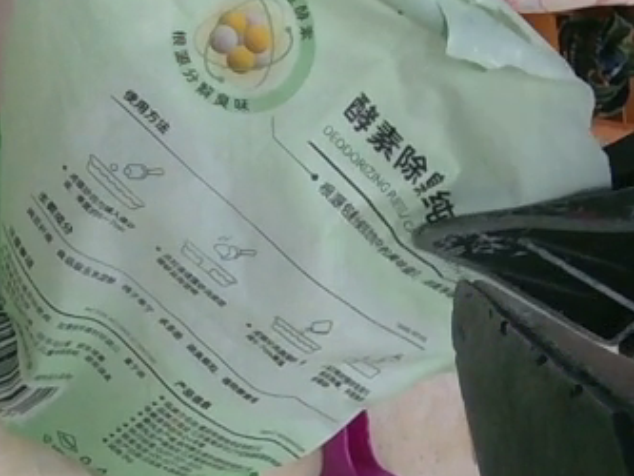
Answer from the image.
Estimate how far from the lens the surface at (39, 398) is. In millimetres, please.
Answer: 328 millimetres from the camera.
Please tell me the depth of the surface at (553, 117) as seen from the camera. In millimetres, please.
Answer: Approximately 281 millimetres.
Need depth of the litter bag at (233, 218) from the camera. In millimetres, please.
Answer: 282 millimetres, roughly.
Could you work out the distance between the litter bag at (233, 218) and the surface at (553, 117), in millimetres?
Answer: The distance is about 111 millimetres.
